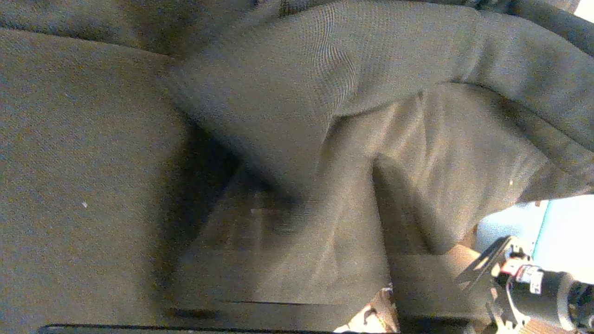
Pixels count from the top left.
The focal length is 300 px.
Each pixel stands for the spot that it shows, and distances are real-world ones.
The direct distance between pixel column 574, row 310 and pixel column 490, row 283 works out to one hundred two millimetres.
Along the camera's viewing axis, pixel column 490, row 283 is four hundred ninety-four millimetres out.
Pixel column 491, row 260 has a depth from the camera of four hundred ninety-nine millimetres.
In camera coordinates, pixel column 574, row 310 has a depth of four hundred thirty-five millimetres.
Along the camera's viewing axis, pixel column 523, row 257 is five hundred fourteen millimetres out.
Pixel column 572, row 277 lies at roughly four hundred forty-eight millimetres from the camera.
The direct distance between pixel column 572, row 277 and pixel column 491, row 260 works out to one hundred two millimetres.
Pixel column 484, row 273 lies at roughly four hundred eighty-nine millimetres from the camera.
